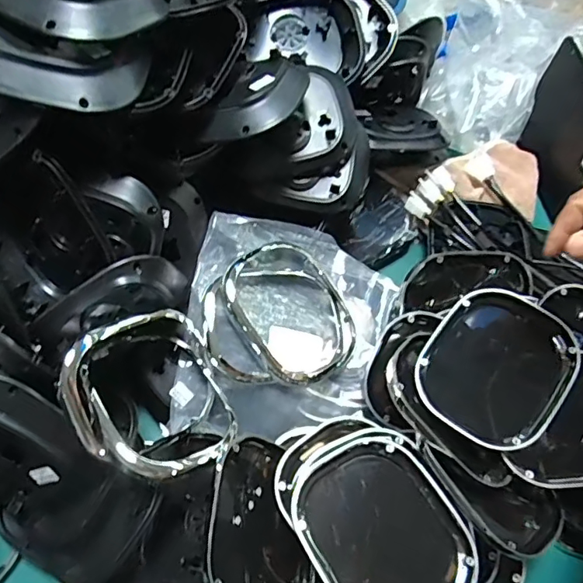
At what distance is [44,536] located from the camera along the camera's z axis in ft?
1.332

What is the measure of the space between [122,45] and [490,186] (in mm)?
437

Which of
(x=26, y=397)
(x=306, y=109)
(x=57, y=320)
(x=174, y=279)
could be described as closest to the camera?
(x=26, y=397)

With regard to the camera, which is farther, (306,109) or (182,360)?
(306,109)

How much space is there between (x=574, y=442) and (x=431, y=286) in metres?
0.231

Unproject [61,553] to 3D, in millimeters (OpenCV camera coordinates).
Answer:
(-189, 215, 394)

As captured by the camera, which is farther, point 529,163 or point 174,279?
point 529,163

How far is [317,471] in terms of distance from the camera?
16.20 inches

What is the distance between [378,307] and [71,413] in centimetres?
31.8

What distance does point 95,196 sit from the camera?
0.436 meters

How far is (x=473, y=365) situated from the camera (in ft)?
1.646

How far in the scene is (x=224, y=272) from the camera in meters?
0.507

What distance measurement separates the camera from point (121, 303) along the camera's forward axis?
43.1cm

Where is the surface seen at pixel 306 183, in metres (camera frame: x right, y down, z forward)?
(0.015, -0.109, 0.549)

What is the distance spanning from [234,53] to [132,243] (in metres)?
0.193

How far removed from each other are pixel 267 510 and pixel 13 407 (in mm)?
231

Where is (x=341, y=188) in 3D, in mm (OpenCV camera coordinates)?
(51, -104, 551)

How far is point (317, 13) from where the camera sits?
1.978 feet

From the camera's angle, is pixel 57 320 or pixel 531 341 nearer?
pixel 57 320

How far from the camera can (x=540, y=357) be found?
1.609 ft

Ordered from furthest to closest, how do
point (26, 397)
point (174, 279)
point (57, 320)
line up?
1. point (174, 279)
2. point (57, 320)
3. point (26, 397)

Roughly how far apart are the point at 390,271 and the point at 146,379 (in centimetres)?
34.2

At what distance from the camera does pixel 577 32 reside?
648mm
